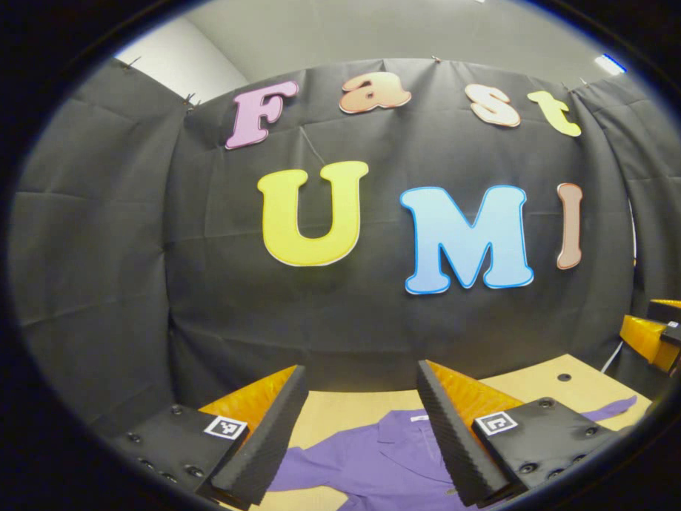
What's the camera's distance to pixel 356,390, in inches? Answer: 25.0 inches
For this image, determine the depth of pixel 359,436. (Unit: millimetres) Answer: 411 millimetres
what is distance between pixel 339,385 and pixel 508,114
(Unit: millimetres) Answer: 1242 millimetres
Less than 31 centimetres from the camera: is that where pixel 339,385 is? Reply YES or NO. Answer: NO
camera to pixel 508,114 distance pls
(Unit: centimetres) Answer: 56.3 centimetres
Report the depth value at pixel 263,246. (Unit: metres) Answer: 0.757 metres
